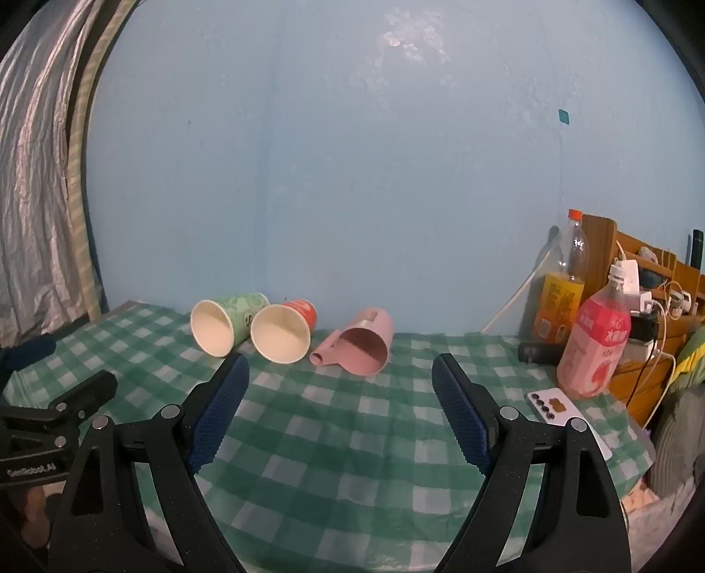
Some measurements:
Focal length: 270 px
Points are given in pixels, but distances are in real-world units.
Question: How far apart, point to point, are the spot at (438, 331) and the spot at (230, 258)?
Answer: 410 mm

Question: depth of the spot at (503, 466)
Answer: 49 mm

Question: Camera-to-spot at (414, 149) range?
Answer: 392 mm

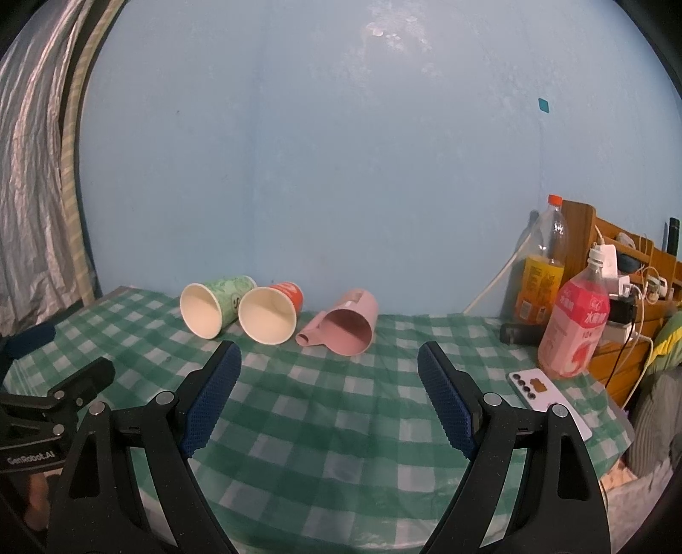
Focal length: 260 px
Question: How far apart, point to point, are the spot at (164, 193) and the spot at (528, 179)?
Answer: 727 mm

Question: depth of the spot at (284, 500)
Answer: 151 mm

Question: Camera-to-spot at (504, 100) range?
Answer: 330 mm

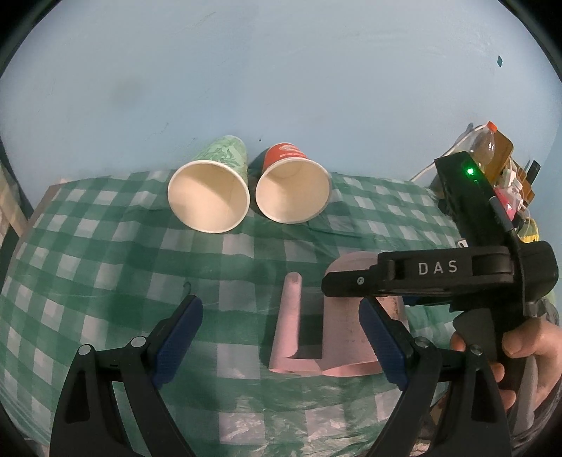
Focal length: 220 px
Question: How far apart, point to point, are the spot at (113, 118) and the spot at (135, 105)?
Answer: 41 mm

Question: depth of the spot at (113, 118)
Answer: 210 mm

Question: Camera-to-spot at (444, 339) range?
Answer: 193 mm

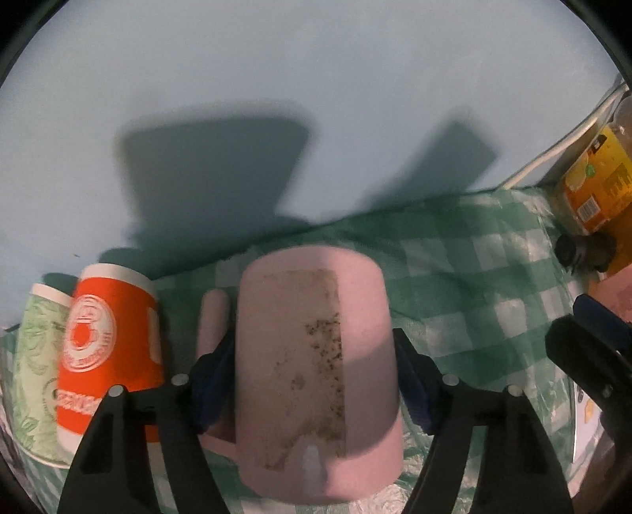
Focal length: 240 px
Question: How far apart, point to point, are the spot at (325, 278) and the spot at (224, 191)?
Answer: 76 mm

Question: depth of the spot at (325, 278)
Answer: 86 mm

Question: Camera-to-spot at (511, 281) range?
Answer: 153 mm

